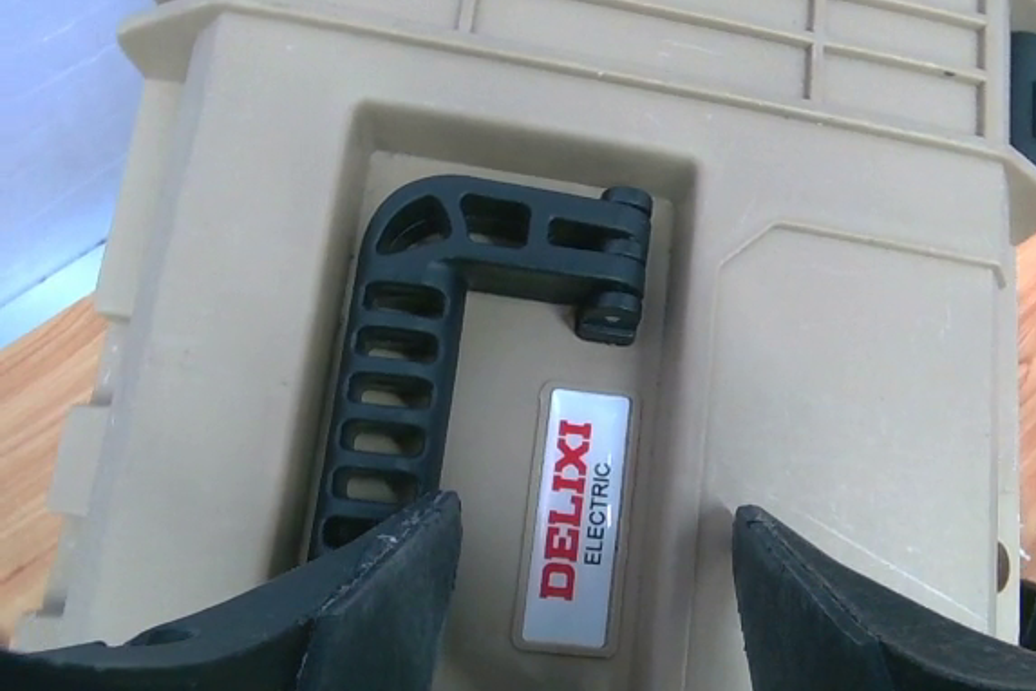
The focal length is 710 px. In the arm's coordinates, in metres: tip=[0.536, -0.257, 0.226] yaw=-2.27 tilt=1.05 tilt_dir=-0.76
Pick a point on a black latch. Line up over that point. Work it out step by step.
Black latch: pixel (1035, 53)
Going straight down, the gripper lands at: (579, 517)
Error right in the image ≈ 0.128 m
Error up in the image ≈ 0.137 m
Image right, in the arm's axes = (cos(yaw), sin(yaw)) = (cos(-2.27), sin(-2.27)) = (-0.644, -0.765)
Image up, in the arm's axes = (-sin(yaw), cos(yaw)) = (0.765, -0.644)
Move = error right × image right + error up × image up = 0.128 × (-0.644, -0.765) + 0.137 × (0.765, -0.644) = (0.022, -0.186) m
New position = tip + move = (0.536, -0.257) + (0.022, -0.186) = (0.558, -0.443) m
Distance to move = √(0.022² + (-0.186)²) = 0.187 m
Lined up to begin with (within 0.02 m)? 0.187 ≥ 0.02, so no
